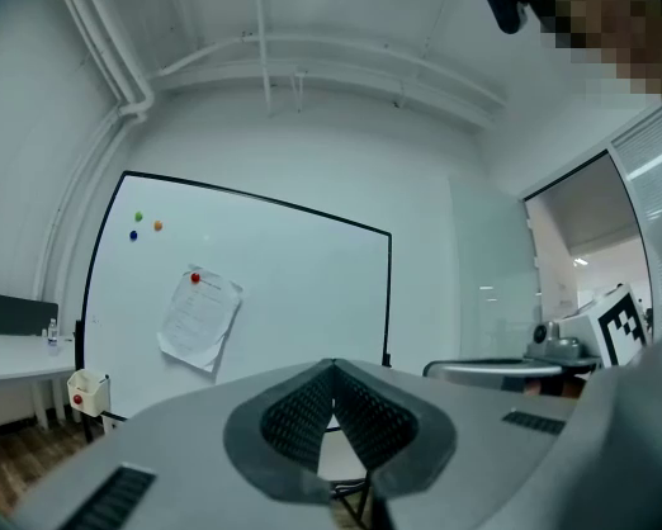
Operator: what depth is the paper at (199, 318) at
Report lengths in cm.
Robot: 52.4 cm
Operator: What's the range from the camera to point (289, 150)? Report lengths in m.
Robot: 1.413 m
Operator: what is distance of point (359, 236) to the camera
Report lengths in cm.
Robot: 83.5 cm
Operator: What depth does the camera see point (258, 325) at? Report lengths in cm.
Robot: 60.7 cm
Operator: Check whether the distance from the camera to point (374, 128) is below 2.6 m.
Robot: yep
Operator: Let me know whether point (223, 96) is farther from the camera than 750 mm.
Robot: yep
